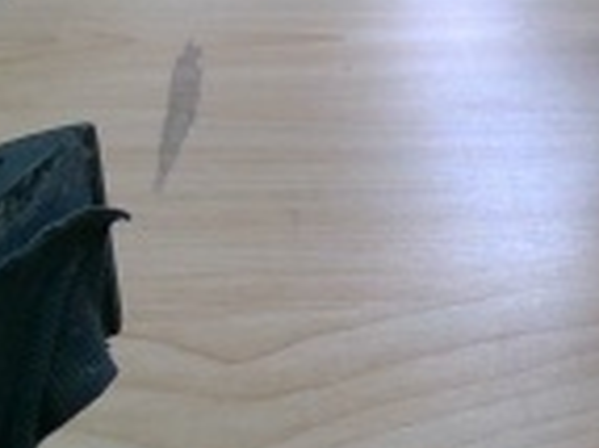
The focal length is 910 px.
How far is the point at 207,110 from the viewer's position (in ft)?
0.938

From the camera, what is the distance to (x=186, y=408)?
0.617 ft

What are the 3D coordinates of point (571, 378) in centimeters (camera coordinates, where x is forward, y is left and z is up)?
(18.8, -5.7, -3.3)

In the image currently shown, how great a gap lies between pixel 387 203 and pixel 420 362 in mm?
60

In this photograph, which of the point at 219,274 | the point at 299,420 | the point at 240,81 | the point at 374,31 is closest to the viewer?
the point at 299,420

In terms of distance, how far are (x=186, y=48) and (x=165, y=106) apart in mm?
42

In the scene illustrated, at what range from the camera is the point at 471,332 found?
0.201 metres

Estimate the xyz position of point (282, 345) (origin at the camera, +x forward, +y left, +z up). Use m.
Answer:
(0.201, 0.003, -0.026)

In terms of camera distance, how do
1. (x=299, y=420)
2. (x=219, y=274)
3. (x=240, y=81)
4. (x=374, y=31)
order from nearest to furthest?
(x=299, y=420) → (x=219, y=274) → (x=240, y=81) → (x=374, y=31)

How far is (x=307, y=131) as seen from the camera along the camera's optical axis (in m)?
0.275

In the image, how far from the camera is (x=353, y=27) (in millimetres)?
339

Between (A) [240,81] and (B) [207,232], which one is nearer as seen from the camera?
(B) [207,232]

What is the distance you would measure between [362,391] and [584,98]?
150 mm

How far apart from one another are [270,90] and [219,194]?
6.1 cm

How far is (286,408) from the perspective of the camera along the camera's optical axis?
18.7 cm

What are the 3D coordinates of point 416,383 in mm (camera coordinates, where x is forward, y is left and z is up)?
(190, -25, -33)

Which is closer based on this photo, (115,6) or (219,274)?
(219,274)

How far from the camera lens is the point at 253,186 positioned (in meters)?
0.252

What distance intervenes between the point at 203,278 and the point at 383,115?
0.091 m

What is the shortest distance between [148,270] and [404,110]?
101 millimetres

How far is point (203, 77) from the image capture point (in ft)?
1.002

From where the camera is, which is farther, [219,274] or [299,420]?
[219,274]

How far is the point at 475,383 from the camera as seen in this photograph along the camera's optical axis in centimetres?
18.9
